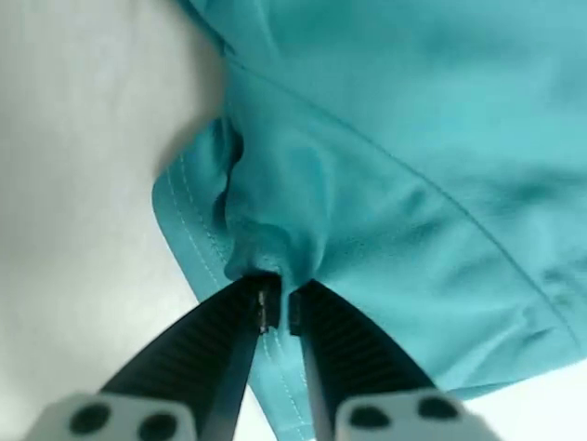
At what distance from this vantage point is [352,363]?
9.2cm

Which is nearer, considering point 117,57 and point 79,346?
point 117,57

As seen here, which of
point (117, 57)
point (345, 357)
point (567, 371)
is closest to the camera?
point (345, 357)

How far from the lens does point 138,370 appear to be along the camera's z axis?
0.287 feet

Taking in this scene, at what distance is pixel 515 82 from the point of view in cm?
11.3

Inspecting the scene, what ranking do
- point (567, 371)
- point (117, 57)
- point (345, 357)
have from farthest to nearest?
point (567, 371) → point (117, 57) → point (345, 357)

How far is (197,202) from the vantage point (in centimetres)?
12.8

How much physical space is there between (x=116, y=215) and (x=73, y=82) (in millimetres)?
40

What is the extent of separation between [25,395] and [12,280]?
0.179ft

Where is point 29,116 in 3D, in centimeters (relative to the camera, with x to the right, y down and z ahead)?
(-7.5, -3.0, 12.2)

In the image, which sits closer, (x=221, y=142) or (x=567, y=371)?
(x=221, y=142)

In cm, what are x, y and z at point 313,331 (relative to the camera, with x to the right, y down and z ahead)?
(0.5, 2.8, 10.4)

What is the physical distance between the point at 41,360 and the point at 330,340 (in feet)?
0.398

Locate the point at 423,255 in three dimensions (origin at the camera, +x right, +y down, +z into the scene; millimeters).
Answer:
(41, 11, 131)

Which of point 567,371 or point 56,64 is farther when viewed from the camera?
point 567,371

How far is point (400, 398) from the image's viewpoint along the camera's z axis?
7.7cm

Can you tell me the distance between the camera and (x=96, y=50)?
114 mm

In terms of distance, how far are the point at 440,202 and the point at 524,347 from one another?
2.54 inches

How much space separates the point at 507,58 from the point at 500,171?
3.2 cm

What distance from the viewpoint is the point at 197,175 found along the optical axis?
0.125 m

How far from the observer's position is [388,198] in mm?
126

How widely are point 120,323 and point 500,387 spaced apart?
0.140 metres

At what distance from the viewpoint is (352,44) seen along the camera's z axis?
110mm
